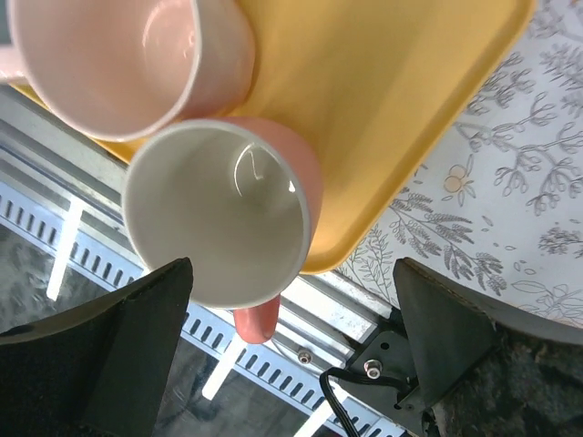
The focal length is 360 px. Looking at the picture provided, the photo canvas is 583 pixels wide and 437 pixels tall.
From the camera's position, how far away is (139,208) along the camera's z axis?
15.3cm

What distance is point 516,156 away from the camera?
0.21 m

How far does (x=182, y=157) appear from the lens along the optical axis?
0.545 feet

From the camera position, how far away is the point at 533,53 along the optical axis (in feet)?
0.63

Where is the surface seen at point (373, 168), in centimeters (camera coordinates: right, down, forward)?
(5.0, -3.4, 22.6)

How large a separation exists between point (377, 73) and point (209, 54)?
10.8 centimetres

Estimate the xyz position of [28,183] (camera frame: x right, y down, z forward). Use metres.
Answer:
(-0.214, -0.032, 0.284)

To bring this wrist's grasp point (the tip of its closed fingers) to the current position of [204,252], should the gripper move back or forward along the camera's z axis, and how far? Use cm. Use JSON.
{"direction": "forward", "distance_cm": 2.9}

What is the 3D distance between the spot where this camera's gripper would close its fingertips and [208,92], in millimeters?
85

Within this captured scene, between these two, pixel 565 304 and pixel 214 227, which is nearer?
pixel 214 227

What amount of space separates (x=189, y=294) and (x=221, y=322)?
0.514ft

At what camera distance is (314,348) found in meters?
0.28

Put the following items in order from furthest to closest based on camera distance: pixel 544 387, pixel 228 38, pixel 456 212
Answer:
1. pixel 456 212
2. pixel 228 38
3. pixel 544 387

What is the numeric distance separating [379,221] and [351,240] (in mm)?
23

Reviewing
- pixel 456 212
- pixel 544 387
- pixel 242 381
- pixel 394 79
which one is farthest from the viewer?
pixel 242 381

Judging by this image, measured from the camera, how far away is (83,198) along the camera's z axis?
27.9 centimetres

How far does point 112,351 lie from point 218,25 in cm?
13.3

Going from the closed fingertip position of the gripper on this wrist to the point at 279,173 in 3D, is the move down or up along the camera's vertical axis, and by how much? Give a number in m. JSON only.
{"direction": "up", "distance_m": 0.050}

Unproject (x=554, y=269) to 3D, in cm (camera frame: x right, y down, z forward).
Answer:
(16.7, 3.1, 22.7)

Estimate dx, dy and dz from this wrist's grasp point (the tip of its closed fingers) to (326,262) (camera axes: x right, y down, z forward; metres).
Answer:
(0.023, 0.009, 0.097)

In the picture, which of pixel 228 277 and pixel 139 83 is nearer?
pixel 228 277

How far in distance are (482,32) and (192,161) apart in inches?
6.69

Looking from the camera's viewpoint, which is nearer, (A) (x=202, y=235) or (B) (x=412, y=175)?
(A) (x=202, y=235)

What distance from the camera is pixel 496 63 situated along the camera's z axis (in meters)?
0.18

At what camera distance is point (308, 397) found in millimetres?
298

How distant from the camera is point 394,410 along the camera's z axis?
27.7 centimetres

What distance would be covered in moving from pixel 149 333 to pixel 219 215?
104 mm
